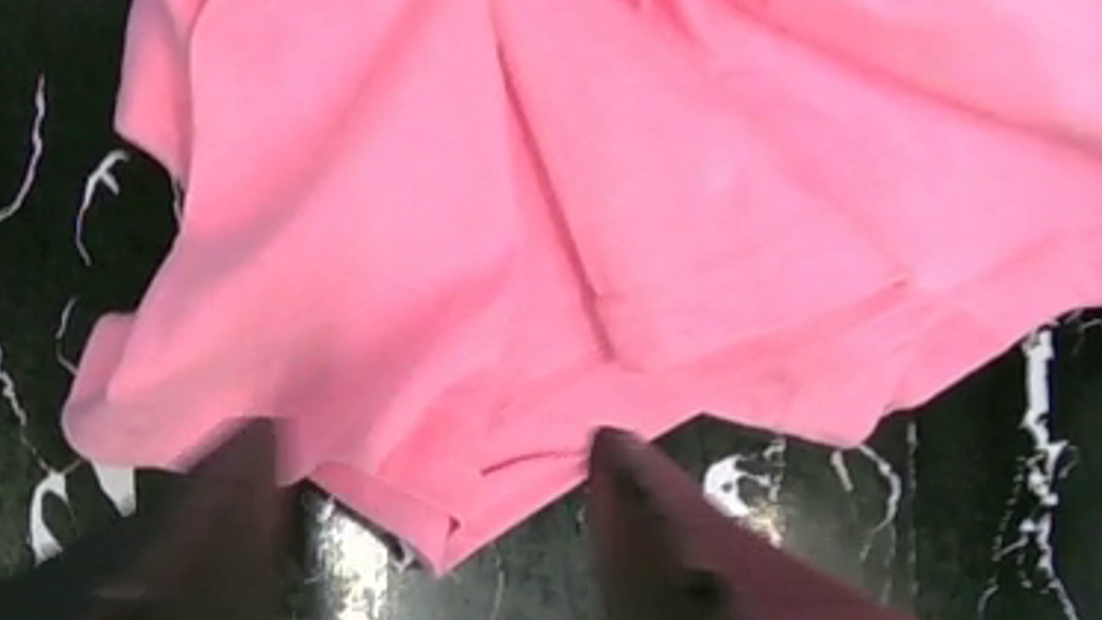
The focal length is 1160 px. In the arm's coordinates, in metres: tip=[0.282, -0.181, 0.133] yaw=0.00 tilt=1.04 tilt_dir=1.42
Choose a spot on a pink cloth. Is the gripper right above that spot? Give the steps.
Pink cloth: at (666, 25)
Going straight down, the gripper lands at: (318, 476)
Offset right in the picture: about 0.082 m
Offset up in the picture: about 0.111 m
Picture right, in the arm's axes = (cos(yaw), sin(yaw)) = (cos(0.00), sin(0.00)) = (1.000, 0.000)
Picture up, in the arm's axes = (-sin(yaw), cos(yaw)) = (0.000, 1.000)
Move = offset right * picture right + offset up * picture up = 0.082 * (1.000, 0.000) + 0.111 * (0.000, 1.000) = (0.082, 0.111) m
Goal = tip + move = (0.282, -0.181) + (0.082, 0.111) = (0.364, -0.070) m
Distance to move = sqrt(0.082^2 + 0.111^2) = 0.138 m
Lined up (within 0.02 m)? 0.138 >= 0.02, so no
